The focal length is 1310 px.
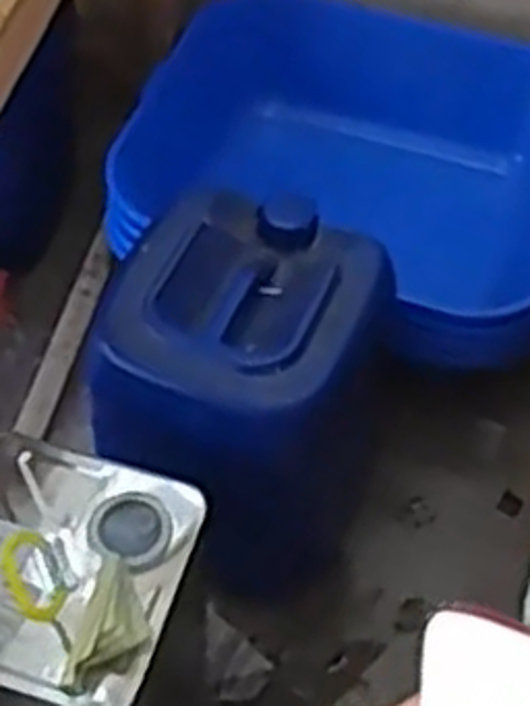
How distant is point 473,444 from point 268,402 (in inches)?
20.02

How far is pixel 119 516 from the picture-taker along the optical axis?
1279 mm

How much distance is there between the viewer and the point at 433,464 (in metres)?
1.78

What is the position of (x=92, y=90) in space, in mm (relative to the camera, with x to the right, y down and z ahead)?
(-258, -391, 1909)

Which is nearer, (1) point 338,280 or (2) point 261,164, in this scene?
(1) point 338,280

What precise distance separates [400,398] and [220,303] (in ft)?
1.45

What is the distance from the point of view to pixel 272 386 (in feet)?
4.44

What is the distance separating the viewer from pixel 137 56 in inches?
76.13

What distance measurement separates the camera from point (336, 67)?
2.01 metres

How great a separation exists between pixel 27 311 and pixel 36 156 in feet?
0.76

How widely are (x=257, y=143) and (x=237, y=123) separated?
0.05m

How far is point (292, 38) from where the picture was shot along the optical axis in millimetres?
2018

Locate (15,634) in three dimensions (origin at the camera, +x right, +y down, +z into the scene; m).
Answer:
(-0.229, 0.256, 1.225)

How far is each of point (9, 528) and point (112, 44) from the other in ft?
2.86

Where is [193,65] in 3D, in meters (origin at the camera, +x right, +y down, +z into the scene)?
(-0.108, -0.435, 1.943)

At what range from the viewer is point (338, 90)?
2.01 meters

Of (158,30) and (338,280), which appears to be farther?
(158,30)

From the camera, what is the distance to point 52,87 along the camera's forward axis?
1.85m

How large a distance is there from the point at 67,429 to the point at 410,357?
0.47 meters

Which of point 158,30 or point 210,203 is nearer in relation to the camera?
point 210,203

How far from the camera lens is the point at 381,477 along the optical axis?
1.79 metres
